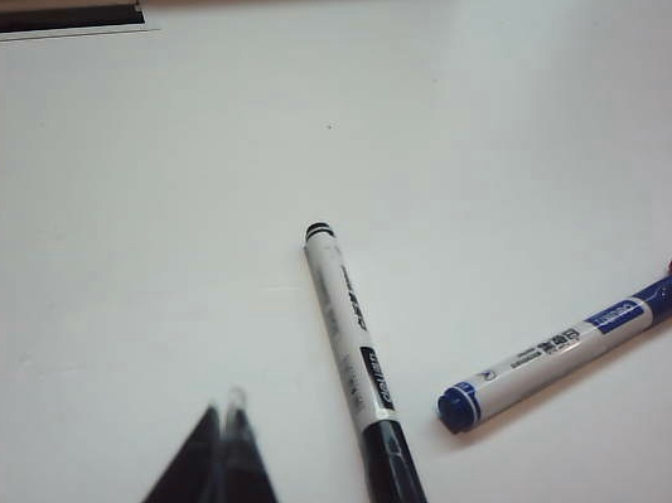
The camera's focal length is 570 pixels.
sideways offset the black marker seen at (x=392, y=478) vs gripper
Answer in metres. Roughly is fine. Positive means left. -0.05
If I'm looking through this camera, how far away is the black marker seen at (x=392, y=478), in metres? Roughly is fine. 0.19
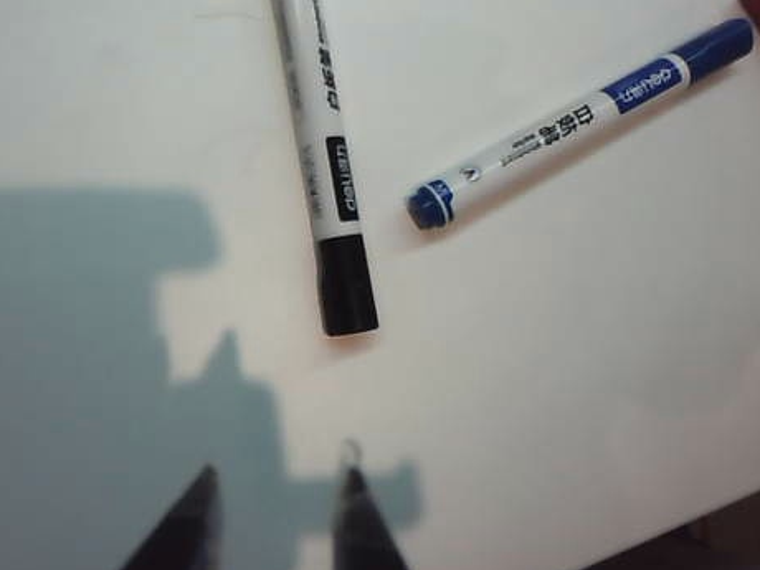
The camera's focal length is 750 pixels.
If I'm looking through this camera, how far away is the black marker seen at (x=346, y=293), in metres? Roughly is fine. 0.24
